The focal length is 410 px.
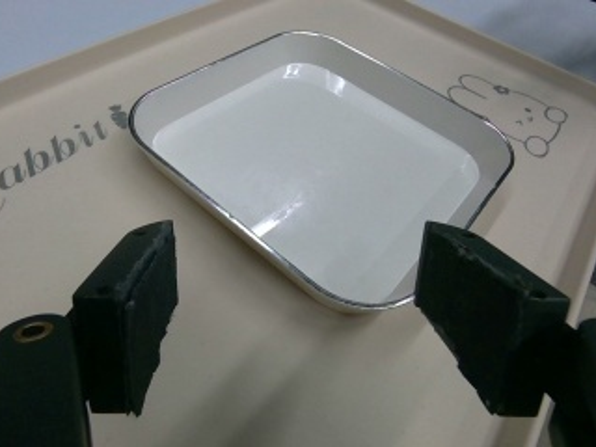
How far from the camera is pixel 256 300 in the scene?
0.160m

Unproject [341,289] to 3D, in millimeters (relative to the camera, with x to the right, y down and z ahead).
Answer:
(18, 28, 171)

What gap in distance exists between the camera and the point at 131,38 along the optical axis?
24.1 centimetres

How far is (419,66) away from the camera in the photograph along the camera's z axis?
297mm

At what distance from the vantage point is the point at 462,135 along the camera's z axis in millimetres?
248

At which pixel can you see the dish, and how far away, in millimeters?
[325, 157], 220 millimeters

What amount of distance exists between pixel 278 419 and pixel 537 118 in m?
0.258

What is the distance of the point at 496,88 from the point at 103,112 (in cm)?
26.1

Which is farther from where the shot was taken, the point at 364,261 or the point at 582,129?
the point at 582,129

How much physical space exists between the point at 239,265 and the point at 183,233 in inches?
1.14

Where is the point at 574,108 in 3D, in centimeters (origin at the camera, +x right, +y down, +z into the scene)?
(19.0, -7.9, 29.5)

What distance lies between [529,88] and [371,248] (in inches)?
8.14

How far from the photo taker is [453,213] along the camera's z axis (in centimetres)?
21.2

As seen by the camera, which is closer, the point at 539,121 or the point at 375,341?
the point at 375,341

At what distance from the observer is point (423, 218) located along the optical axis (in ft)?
0.674

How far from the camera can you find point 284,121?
0.232 meters

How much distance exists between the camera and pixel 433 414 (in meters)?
0.147

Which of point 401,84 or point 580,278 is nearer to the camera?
point 580,278
